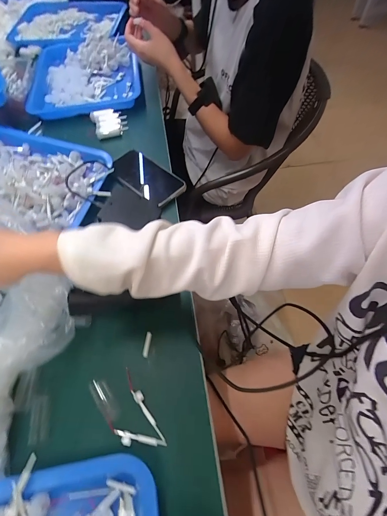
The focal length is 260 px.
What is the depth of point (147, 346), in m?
0.35
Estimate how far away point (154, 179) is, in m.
0.48
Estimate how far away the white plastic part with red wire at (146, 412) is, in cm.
31.6
